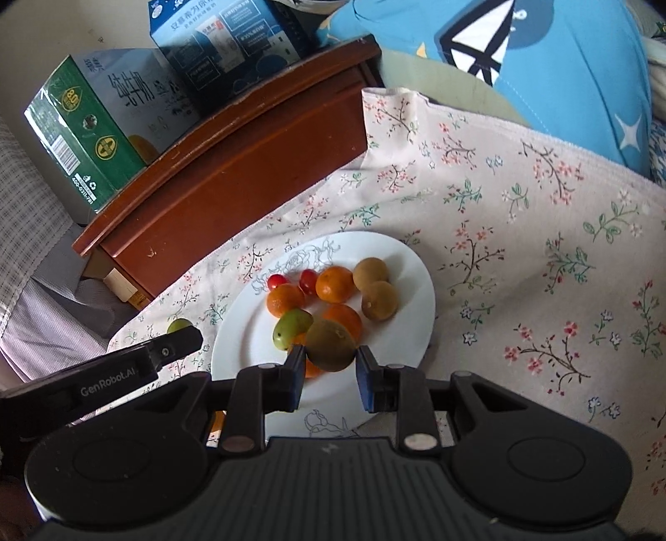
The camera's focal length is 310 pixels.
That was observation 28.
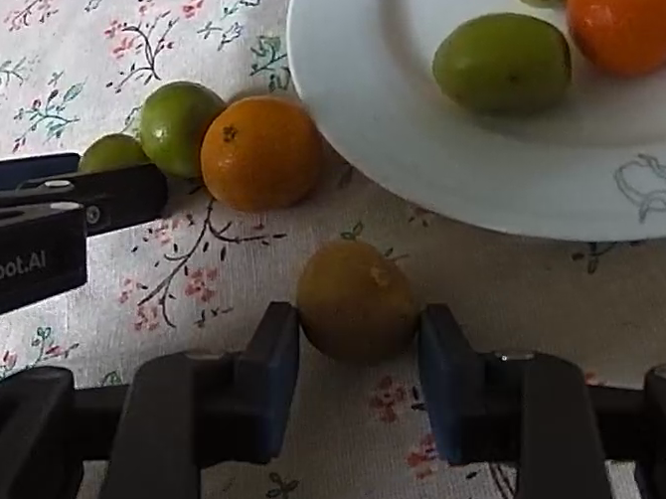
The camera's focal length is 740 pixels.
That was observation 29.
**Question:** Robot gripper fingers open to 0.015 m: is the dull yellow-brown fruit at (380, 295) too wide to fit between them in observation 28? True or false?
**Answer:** True.

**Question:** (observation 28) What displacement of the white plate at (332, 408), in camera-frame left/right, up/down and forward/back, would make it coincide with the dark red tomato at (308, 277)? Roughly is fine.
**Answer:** 0.02 m to the left, 0.09 m up, 0.08 m forward.

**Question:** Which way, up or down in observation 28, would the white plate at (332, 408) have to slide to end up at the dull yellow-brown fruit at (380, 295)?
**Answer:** Up.

